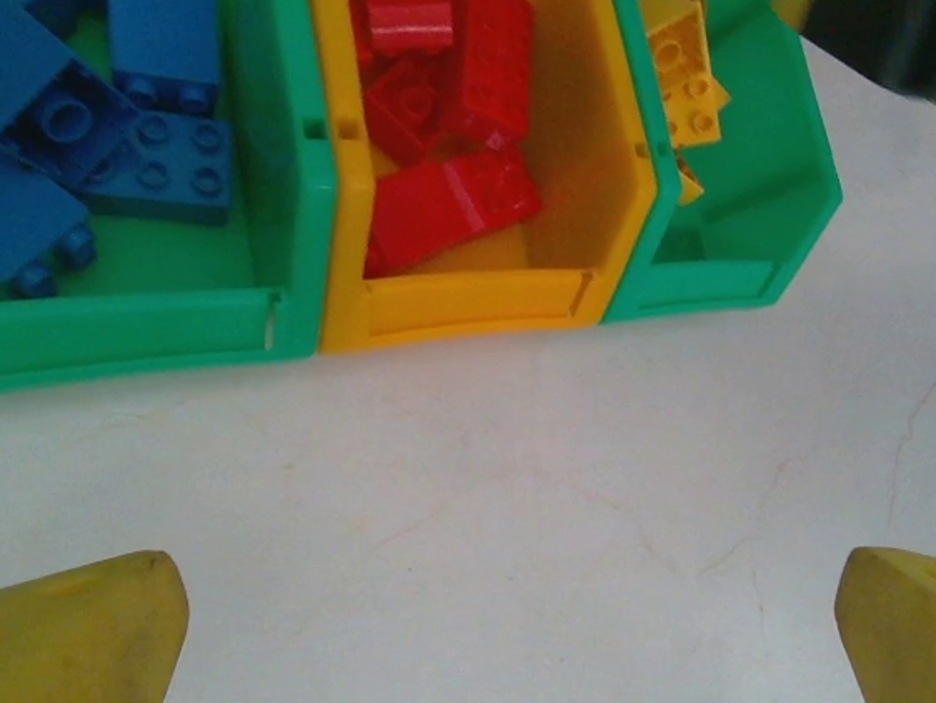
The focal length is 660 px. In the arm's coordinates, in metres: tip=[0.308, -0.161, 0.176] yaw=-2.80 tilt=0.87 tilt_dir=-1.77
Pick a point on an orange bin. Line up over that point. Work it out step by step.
Orange bin: at (467, 300)
Spot straight below the gripper: (270, 546)
Gap right in the picture: about 0.052 m
Gap up in the picture: about 0.084 m
Picture right, in the arm's axes = (cos(yaw), sin(yaw)) = (cos(-2.80), sin(-2.80)) = (-0.942, -0.335)
Picture up, in the arm's axes = (-sin(yaw), cos(yaw)) = (0.335, -0.942)
Move = gap right * picture right + gap up * picture up = 0.052 * (-0.942, -0.335) + 0.084 * (0.335, -0.942) = (-0.021, -0.097) m
New position = tip + move = (0.308, -0.161) + (-0.021, -0.097) = (0.287, -0.258) m
Length of the move = sqrt((-0.021)^2 + (-0.097)^2) = 0.099 m
Lined up already (within 0.02 m)? 0.099 >= 0.02, so no
